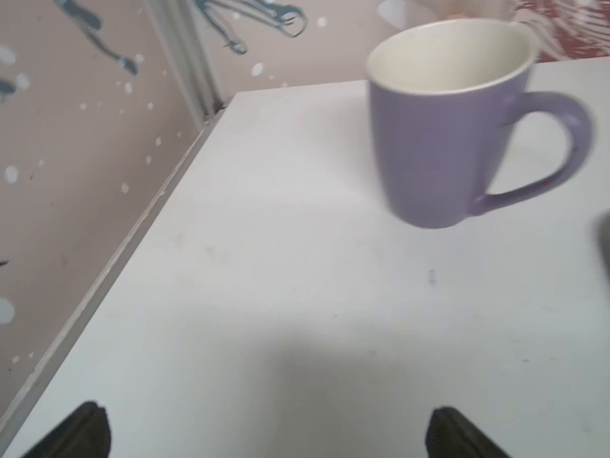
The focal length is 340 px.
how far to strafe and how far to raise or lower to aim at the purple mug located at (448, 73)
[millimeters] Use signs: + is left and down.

(-112, -71)

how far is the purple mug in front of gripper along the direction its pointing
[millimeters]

174

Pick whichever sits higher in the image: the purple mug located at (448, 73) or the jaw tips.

the purple mug located at (448, 73)

